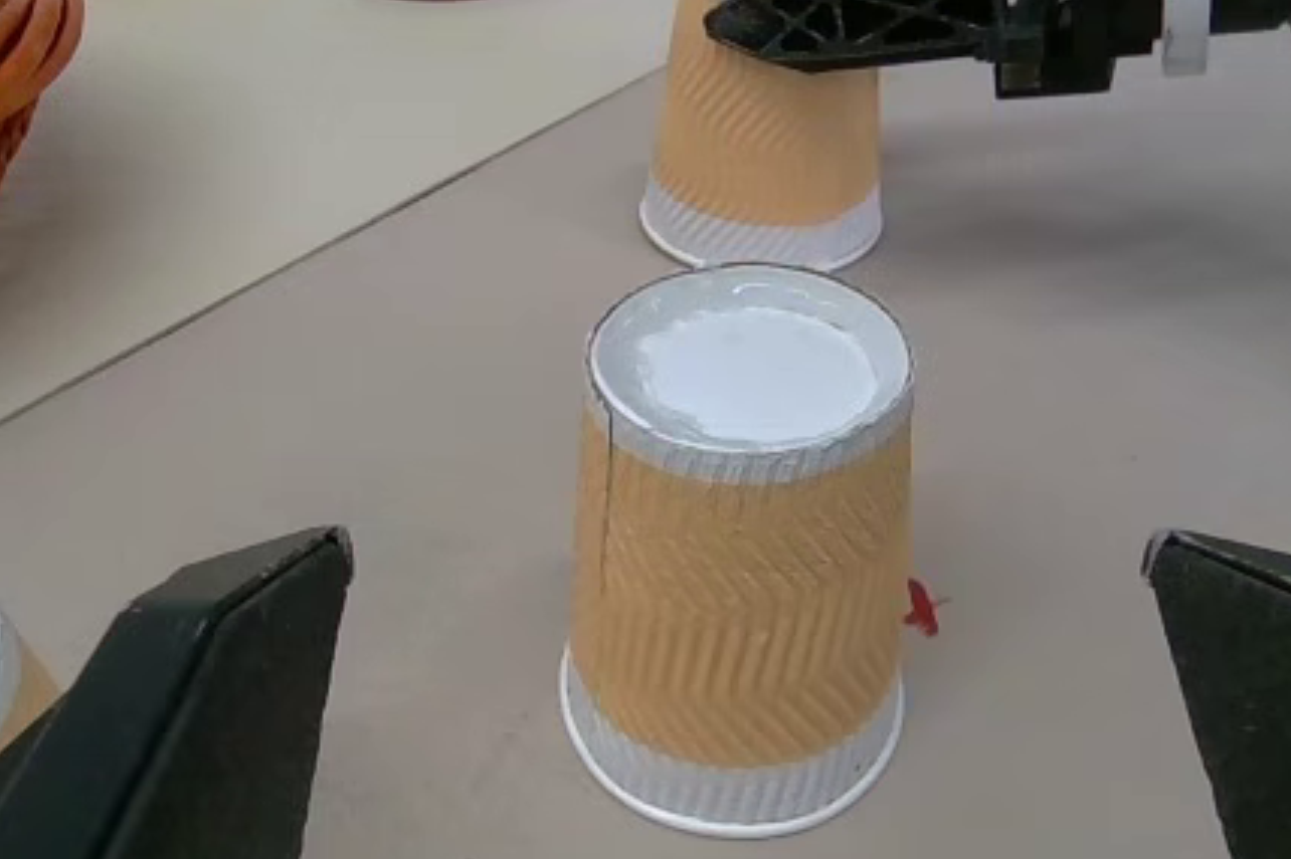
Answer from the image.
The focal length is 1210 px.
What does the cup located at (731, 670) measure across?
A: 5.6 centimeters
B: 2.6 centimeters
A
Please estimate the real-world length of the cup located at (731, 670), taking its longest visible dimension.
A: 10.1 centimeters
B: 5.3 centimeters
A
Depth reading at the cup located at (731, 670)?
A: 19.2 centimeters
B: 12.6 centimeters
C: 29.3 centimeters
A
